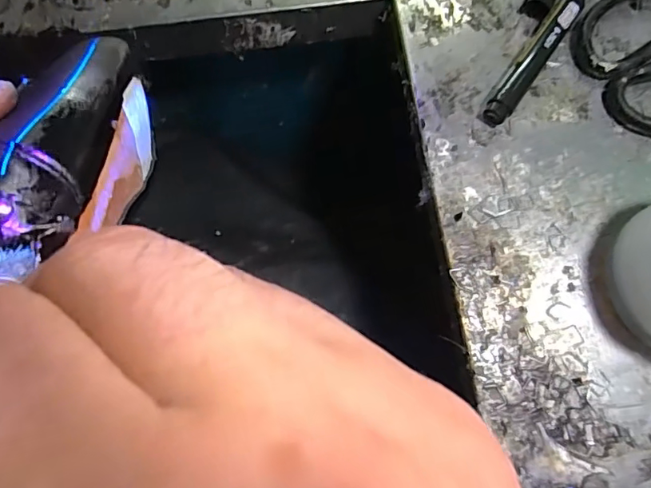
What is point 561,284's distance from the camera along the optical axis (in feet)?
0.972

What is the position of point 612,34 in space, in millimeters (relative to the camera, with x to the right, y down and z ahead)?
(192, -140, 338)

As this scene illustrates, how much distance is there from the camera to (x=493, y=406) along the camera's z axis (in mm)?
279

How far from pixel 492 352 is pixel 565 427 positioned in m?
0.053

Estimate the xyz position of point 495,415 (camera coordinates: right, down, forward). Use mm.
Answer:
(93, 93, 278)

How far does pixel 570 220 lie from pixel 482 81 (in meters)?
0.106

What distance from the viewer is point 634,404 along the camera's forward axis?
0.279 m

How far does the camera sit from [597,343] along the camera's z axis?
0.288 meters

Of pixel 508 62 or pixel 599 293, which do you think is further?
pixel 508 62

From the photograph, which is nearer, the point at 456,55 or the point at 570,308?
the point at 570,308

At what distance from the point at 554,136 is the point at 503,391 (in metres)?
0.161

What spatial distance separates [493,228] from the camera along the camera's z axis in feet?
1.000

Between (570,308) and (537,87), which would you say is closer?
(570,308)

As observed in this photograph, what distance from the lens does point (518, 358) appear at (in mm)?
285

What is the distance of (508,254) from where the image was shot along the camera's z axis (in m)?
0.301

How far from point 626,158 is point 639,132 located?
1.9cm

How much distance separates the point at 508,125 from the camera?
12.56 inches

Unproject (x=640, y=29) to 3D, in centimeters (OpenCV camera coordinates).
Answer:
(21.4, -14.6, 34.2)

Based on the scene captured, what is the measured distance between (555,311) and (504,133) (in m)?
0.113

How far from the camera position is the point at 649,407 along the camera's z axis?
0.913 ft

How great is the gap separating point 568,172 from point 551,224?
3.6 centimetres
